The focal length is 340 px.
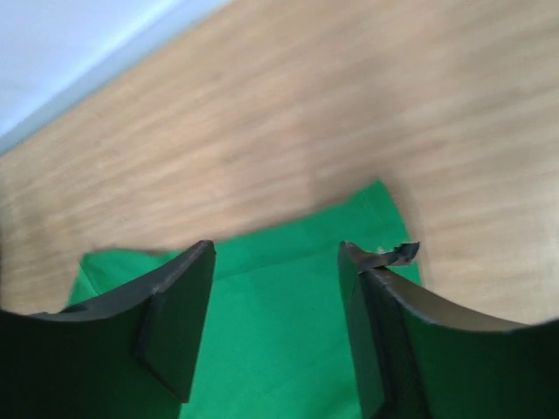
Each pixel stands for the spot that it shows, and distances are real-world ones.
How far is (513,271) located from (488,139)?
0.253 feet

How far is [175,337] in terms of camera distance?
0.10 metres

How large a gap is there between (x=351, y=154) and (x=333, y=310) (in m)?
0.11

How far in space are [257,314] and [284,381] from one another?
56 mm

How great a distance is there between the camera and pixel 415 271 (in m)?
0.22

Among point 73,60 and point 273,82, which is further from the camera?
point 73,60

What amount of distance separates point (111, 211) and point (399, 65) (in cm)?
30.2

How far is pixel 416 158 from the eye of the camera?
0.21 metres

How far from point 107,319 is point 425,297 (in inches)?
2.83

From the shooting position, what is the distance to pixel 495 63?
7.52 inches

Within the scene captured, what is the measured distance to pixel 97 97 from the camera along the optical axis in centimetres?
35.1

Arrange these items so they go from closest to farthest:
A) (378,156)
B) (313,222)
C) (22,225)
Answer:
(378,156)
(313,222)
(22,225)

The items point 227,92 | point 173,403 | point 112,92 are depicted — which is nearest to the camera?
point 173,403

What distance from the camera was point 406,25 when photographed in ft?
0.69

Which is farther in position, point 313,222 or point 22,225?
point 22,225

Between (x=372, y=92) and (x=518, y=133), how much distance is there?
0.285ft

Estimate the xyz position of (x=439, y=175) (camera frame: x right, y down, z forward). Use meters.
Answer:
(0.097, -0.021, 0.208)

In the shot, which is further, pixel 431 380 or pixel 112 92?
pixel 112 92

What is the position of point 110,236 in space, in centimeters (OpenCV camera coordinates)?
(-17.9, 2.9, 35.8)

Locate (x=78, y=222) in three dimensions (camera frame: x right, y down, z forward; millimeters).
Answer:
(-228, 15, 382)

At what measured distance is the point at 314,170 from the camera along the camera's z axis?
24.6 centimetres

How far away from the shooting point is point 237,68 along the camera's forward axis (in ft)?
0.88

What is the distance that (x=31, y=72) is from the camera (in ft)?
1.12
